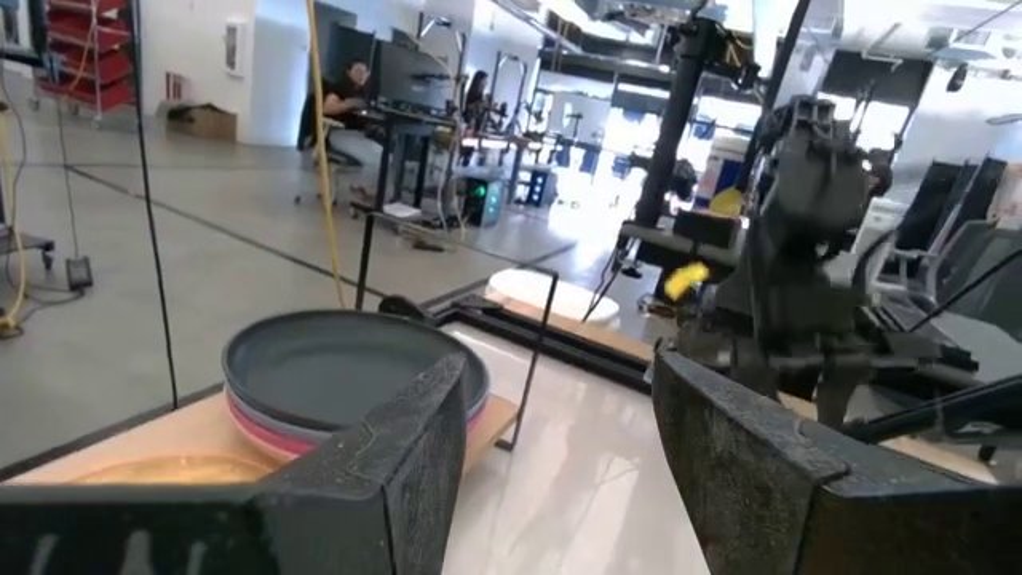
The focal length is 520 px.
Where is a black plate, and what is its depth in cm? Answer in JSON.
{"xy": [316, 364], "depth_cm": 44.4}
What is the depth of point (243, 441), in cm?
36.8
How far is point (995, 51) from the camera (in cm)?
406.8
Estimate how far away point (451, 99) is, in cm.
420.0
